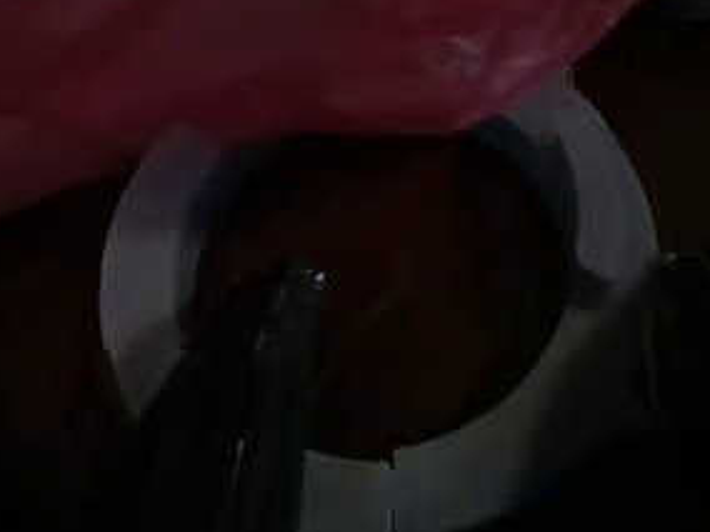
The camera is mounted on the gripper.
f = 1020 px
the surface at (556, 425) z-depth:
0.10 m.
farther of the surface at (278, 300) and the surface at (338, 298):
The surface at (338, 298).
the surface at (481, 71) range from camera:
0.10 m.
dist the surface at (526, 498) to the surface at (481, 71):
0.04 m.
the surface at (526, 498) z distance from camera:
0.10 m.
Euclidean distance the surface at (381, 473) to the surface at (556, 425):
0.02 m.
